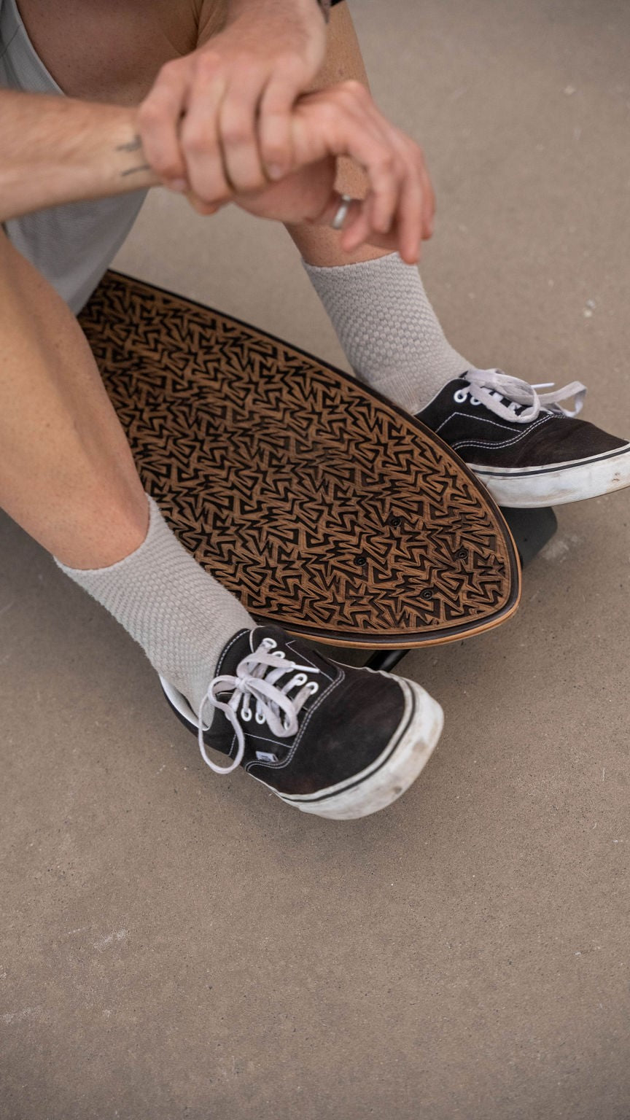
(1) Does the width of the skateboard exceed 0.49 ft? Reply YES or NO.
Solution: YES.
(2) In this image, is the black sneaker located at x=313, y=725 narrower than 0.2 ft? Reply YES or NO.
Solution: NO.
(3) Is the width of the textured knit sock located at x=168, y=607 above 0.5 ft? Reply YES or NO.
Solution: NO.
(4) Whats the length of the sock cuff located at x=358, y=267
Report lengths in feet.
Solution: 0.3
